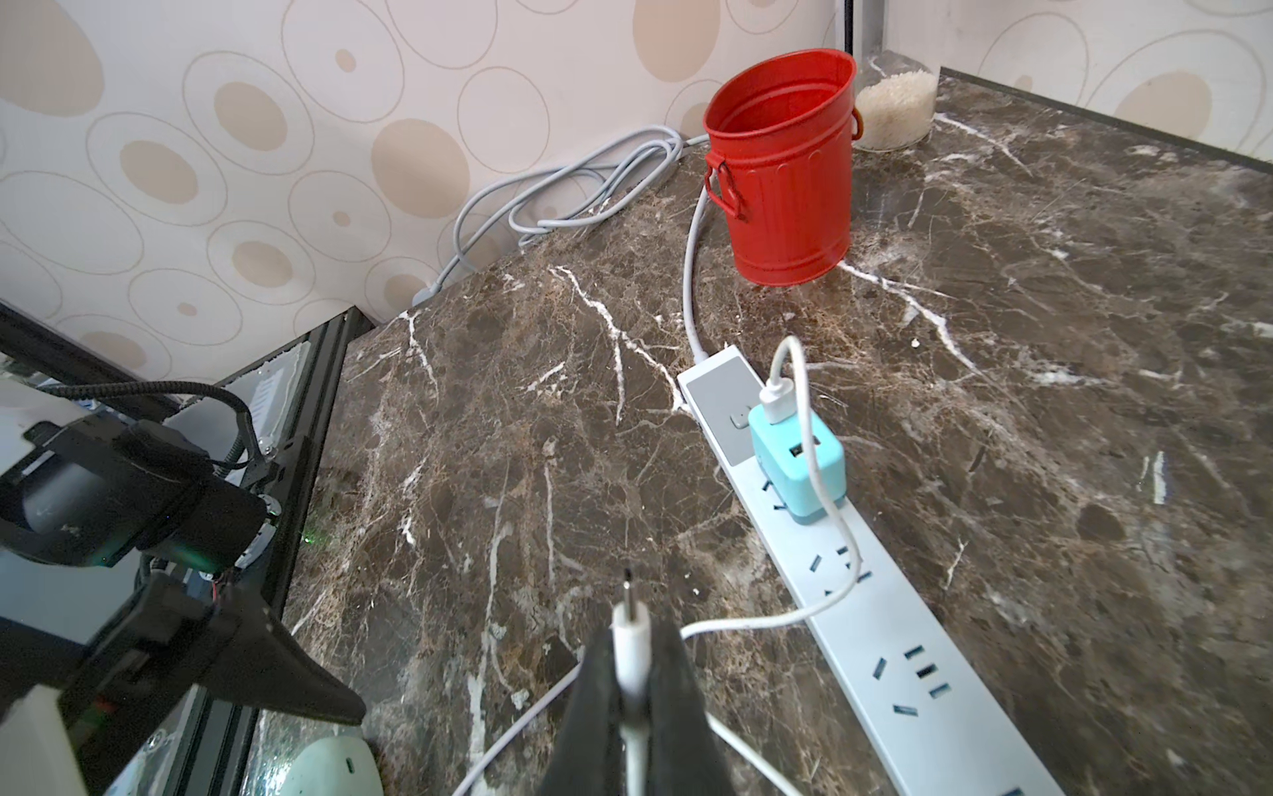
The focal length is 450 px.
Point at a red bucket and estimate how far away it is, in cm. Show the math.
Position in the image: (797, 92)
Edges: (708, 168), (850, 167)
Span in pixels = √((850 − 708)² + (168 − 167)²) = 142 px
Real span ≈ 9.4 cm
Depth = focal length × real span / span in pixels = 450 × 9.4 / 142 = 29.8 cm
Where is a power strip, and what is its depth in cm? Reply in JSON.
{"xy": [948, 741], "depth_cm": 15.4}
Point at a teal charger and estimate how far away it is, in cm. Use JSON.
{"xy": [776, 438], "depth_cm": 19.1}
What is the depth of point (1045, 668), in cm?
17.8
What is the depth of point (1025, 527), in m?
0.207
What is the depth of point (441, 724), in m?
0.249
